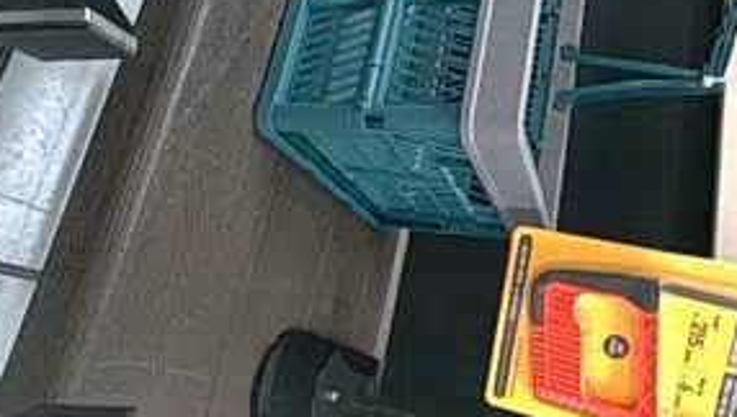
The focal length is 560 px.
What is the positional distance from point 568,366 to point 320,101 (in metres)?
0.218

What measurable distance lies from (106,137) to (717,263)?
0.324m

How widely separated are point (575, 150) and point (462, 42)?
25.2 centimetres

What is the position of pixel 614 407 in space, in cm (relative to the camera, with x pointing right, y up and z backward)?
(14.6, -11.8, -32.0)

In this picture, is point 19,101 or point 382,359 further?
point 19,101

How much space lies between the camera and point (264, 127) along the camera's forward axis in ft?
1.073

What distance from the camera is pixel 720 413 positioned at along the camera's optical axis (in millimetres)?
297

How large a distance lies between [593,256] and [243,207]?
209 millimetres

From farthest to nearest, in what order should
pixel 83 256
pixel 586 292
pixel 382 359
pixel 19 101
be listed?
1. pixel 19 101
2. pixel 382 359
3. pixel 586 292
4. pixel 83 256

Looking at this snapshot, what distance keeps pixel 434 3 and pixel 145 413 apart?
26.1 centimetres

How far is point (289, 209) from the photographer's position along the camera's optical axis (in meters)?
0.371

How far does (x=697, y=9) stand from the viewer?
19.99 inches

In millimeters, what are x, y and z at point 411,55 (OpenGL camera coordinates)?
(24, 85, -314)

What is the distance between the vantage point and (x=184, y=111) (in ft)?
0.915

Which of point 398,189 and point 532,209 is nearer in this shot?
point 532,209

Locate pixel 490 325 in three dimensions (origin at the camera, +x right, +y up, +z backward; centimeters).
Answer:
(11.1, -10.6, -49.7)

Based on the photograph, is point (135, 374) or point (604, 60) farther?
point (604, 60)

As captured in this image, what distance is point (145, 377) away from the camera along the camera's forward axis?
26.7cm

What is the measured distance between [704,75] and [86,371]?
0.451 m

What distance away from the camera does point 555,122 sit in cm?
46.4

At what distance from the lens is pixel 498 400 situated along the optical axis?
354mm

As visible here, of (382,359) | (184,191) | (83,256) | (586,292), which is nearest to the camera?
(83,256)

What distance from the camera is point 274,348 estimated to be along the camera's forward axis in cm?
35.8
